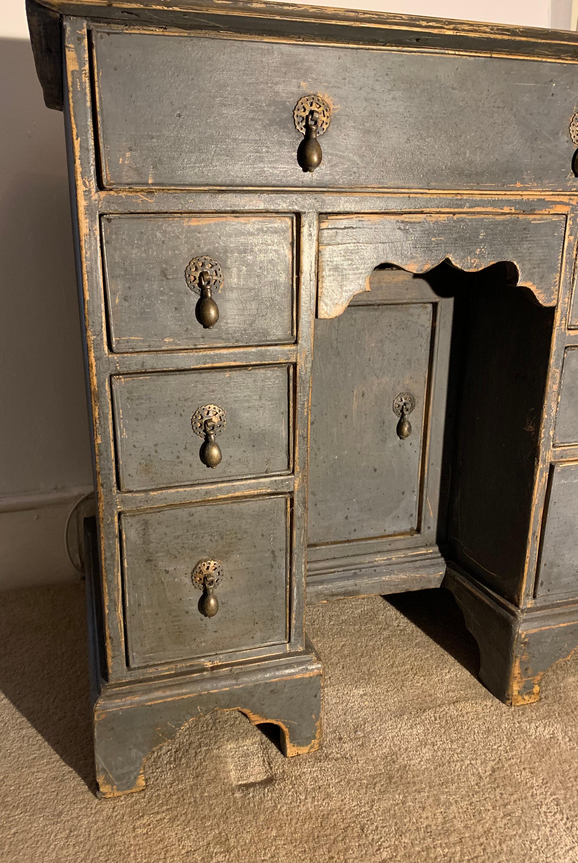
Euclidean the spot at column 429, row 223–the teardrop brass pull located at column 310, row 129 (millimeters) = 160
depth to the carved bracket foot located at column 197, row 699 (millimeters) = 999
lens-to-spot at column 539, row 38 distance (millimeters) = 913
the teardrop brass pull located at column 310, row 129 depth (millimeters) = 888
distance camera to the small square drawer located at column 176, row 290 (millimeters) = 895
depth of the spot at column 334, row 179 (millimeters) = 910
spatial distance the carved bracket foot located at column 197, row 699 to the small square drawer located at column 176, row 290 (millimeters) = 436
the spot at column 429, row 223 z distance from camera (millimeters) = 957
